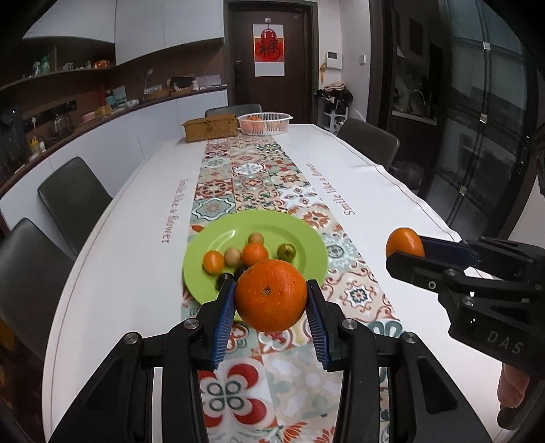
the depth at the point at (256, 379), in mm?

190 mm

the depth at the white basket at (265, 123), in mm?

842 mm

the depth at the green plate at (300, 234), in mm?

347 mm

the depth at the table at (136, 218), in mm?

432 mm

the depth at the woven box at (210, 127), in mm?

858 mm

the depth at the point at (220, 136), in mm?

893 mm

